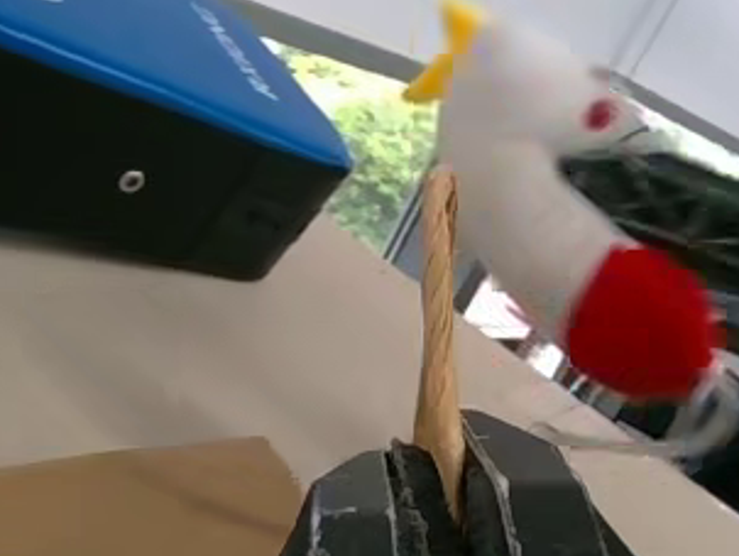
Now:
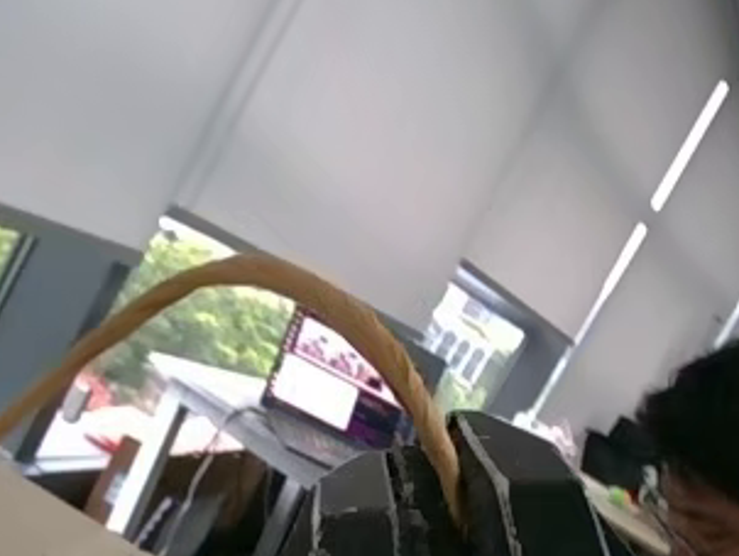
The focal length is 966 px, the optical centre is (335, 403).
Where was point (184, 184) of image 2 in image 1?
[627, 50]
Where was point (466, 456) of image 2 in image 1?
on the gripper
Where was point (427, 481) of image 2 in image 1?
on the gripper
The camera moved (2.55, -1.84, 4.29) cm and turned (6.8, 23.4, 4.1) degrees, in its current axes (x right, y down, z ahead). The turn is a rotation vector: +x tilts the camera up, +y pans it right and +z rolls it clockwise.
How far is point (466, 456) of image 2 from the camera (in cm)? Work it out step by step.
Match in image 1: it moves with the camera, so can't triangulate
Estimated depth: about 8.3 cm
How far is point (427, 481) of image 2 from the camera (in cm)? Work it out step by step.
Match in image 1: it moves with the camera, so can't triangulate
Estimated depth: about 8.5 cm
